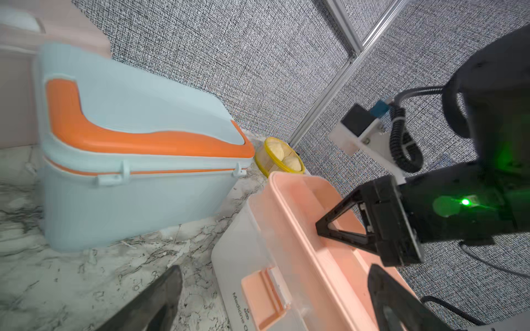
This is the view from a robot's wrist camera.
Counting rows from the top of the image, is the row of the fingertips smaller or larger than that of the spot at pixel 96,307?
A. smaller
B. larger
A.
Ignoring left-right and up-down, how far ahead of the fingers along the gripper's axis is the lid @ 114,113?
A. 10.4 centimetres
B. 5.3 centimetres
A.
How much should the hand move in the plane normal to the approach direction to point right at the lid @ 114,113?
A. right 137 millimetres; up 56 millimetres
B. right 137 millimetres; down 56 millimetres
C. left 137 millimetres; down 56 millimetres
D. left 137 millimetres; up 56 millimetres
D.
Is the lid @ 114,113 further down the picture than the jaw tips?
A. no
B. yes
A.
